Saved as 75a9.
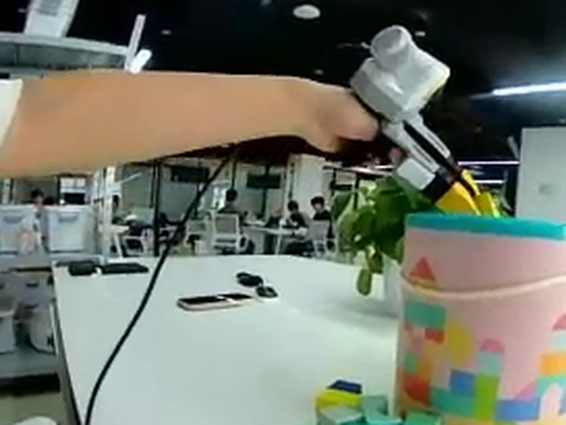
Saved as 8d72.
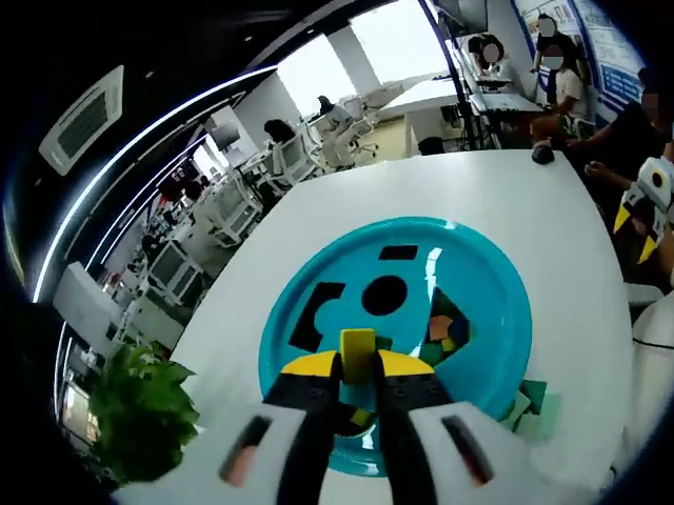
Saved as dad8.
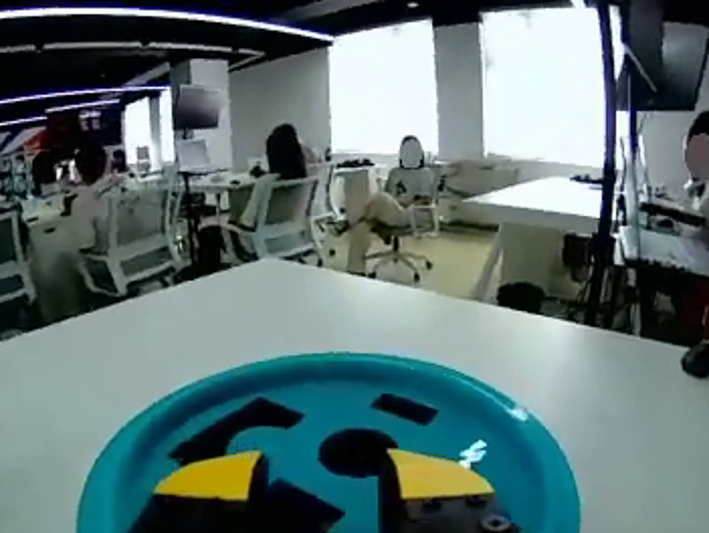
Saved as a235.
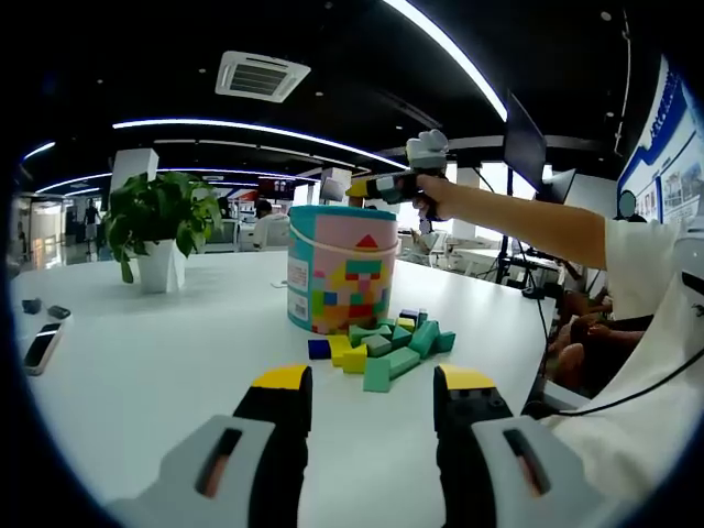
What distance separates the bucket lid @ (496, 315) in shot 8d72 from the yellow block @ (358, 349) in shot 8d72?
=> 8 cm.
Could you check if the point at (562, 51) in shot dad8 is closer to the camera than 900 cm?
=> Yes.
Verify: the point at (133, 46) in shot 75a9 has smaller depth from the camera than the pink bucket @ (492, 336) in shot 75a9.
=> No.
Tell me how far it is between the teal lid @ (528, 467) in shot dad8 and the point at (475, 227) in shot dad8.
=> 497 cm.
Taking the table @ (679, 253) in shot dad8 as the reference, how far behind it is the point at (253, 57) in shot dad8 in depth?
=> 507 cm.
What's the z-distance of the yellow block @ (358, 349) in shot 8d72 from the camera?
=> 11 cm.
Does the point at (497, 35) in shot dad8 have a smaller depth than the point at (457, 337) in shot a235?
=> No.
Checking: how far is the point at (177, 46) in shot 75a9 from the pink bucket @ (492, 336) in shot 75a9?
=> 470 cm.
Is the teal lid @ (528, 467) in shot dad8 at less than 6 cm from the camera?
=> No.
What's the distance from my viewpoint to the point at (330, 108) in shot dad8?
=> 546 cm.
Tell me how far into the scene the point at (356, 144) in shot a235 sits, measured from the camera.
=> 499 cm.
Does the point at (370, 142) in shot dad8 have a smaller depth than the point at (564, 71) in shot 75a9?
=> No.
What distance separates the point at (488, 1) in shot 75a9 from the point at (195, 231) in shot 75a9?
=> 552 cm.
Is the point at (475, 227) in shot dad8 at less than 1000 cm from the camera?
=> Yes.
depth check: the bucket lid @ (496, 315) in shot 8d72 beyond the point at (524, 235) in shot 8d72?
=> No.
